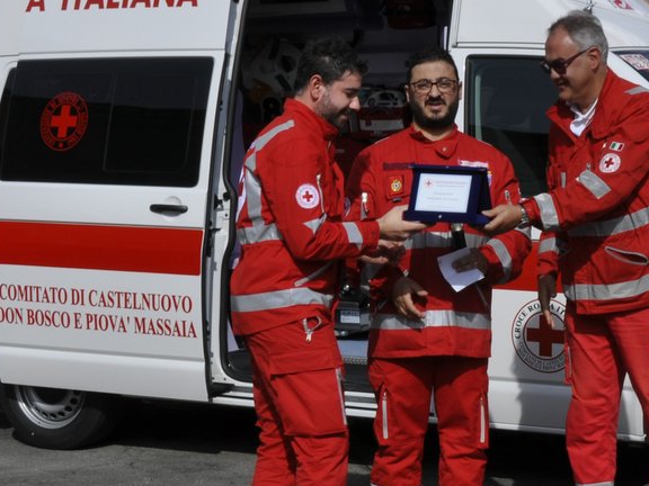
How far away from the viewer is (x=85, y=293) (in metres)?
8.60

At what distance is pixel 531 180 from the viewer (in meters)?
7.40

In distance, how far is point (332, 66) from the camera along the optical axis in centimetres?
598

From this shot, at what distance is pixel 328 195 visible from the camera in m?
6.01

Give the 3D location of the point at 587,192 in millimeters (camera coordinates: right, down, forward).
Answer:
(929, -179, 6149)

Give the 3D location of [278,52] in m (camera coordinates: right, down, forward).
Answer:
(-0.26, -1.11, 10.38)

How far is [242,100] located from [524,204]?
384cm

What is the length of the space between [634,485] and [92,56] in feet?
10.9

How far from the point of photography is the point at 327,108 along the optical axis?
19.7ft

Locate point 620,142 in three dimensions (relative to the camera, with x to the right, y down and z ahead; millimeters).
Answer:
(1052, -361, 6193)

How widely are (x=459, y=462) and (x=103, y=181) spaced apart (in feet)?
9.52

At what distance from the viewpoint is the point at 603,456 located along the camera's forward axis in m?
6.34

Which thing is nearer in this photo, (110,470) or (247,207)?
(247,207)

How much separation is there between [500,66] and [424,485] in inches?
79.9

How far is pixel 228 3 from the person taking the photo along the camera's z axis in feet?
27.2

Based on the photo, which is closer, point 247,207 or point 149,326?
point 247,207

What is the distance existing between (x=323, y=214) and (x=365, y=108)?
13.8ft

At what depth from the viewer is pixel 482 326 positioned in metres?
6.33

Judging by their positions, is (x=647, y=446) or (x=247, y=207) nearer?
(x=247, y=207)

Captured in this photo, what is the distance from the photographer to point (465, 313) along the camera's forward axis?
6.28 m

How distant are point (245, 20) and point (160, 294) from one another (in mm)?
1423
